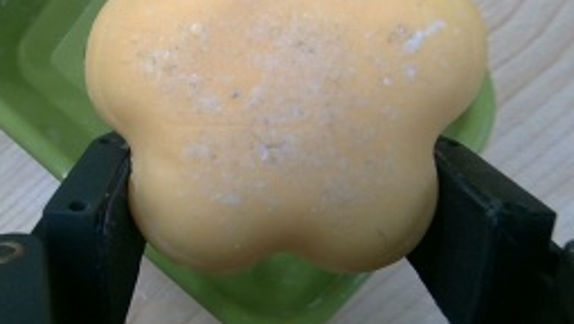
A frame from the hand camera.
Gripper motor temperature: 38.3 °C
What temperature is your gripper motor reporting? 38.3 °C
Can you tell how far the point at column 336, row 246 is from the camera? 3.2 in from the camera.
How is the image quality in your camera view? The image is evenly lit but a bit soft and low in resolution.
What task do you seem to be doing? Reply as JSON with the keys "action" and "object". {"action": "grasping, to pick up or put down", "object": "yellow-orange flower-shaped item"}
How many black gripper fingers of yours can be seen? Two fingers
